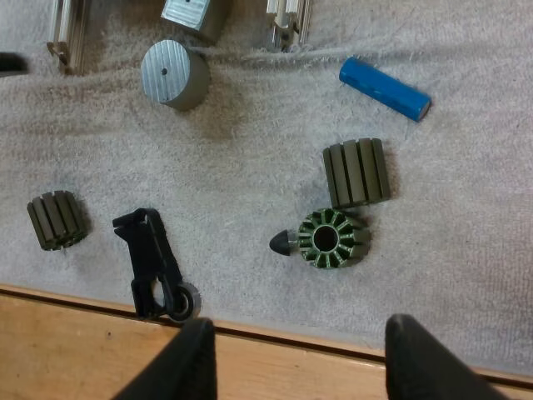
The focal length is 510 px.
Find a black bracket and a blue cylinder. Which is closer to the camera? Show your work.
Black bracket: at (141, 228), depth ≈ 42.6 cm
Blue cylinder: at (404, 99), depth ≈ 33.6 cm
Compare the depths: 33.6 < 42.6
Closer: blue cylinder
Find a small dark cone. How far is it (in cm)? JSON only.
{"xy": [280, 245], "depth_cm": 37.1}
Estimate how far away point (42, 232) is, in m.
0.44
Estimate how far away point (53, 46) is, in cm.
46.8
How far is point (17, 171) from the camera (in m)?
0.51
